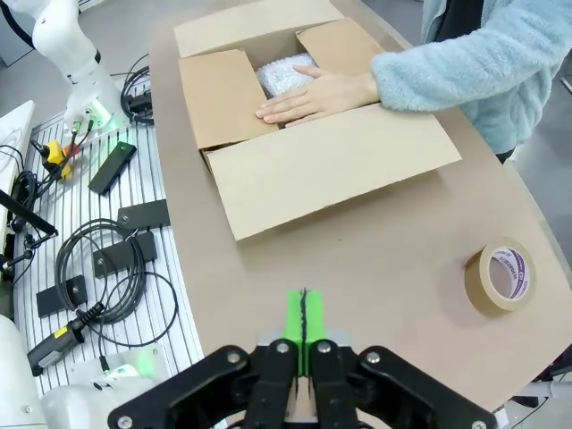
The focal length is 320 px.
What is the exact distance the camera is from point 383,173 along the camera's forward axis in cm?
40.0

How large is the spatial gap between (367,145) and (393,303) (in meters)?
0.22

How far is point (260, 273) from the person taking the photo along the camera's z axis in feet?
1.45

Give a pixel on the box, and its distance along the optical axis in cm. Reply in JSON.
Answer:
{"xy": [304, 152], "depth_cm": 41.2}

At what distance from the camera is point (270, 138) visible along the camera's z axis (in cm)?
42.1

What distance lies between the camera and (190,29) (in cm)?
54.3

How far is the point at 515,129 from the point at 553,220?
1.29 metres

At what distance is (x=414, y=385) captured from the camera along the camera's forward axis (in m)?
0.08

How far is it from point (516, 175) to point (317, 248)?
1.68 meters

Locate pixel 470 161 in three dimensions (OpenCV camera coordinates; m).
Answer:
(0.338, -0.114, 0.511)

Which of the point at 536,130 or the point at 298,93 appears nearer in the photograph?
the point at 298,93

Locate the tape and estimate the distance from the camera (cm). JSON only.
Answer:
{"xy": [500, 276], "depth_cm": 41.9}

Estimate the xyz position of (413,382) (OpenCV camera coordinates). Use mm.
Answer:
(40, 50, 86)

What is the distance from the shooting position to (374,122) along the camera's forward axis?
42.7 cm

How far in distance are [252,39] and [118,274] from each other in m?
0.54

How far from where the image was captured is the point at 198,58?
512 mm

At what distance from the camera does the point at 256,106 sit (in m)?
0.45

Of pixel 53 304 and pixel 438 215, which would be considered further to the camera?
pixel 53 304

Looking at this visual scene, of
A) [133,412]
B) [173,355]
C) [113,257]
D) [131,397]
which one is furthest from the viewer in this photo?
[113,257]
